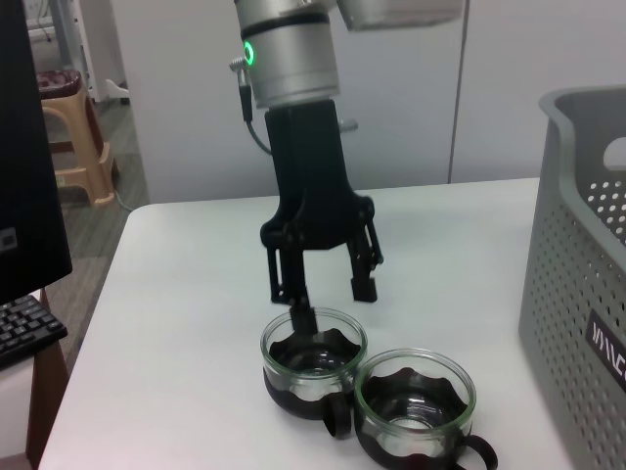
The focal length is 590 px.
For the beige plastic stool versus the keyboard, closer to the camera is the keyboard.
A ruler laid along the black handle at x=335, y=415 would read about 2.9 centimetres.
